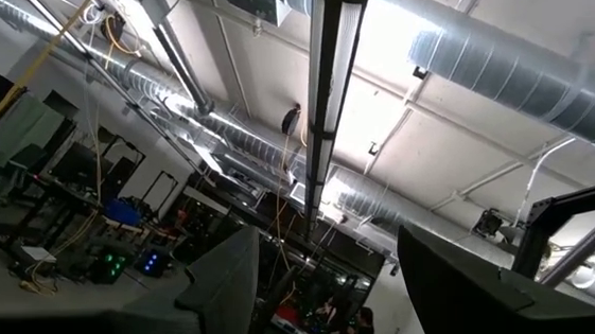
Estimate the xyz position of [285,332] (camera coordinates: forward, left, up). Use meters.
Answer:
(3.486, 0.121, -1.706)

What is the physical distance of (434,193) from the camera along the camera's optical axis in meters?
4.225

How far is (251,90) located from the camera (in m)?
4.413

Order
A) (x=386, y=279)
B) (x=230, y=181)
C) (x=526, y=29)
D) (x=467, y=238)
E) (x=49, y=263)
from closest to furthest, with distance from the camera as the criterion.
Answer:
(x=526, y=29) → (x=49, y=263) → (x=467, y=238) → (x=386, y=279) → (x=230, y=181)

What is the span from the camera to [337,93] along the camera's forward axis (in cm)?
178.4

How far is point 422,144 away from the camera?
346.1cm

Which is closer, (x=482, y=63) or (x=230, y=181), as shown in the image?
(x=482, y=63)

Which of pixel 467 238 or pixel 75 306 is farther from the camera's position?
pixel 467 238

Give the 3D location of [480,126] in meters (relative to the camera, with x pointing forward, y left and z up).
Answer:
(2.824, -1.508, 0.331)

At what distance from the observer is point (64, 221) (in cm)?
410.4

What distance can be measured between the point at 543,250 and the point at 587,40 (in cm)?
166.3

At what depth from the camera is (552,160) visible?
2.710m

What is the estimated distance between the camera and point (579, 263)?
587 mm

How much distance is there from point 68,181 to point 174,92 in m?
1.865

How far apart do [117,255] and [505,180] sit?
475.7cm

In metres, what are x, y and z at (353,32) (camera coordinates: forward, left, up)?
(1.325, -0.215, 0.514)

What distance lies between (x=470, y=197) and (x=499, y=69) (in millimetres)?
2596

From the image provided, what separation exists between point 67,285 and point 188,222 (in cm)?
232.4

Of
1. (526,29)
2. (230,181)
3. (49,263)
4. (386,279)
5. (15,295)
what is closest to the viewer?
(526,29)

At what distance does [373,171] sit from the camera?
4.568 metres

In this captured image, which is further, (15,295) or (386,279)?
(386,279)

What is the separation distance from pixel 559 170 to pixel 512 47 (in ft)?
5.559

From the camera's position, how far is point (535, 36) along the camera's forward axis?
1879 millimetres
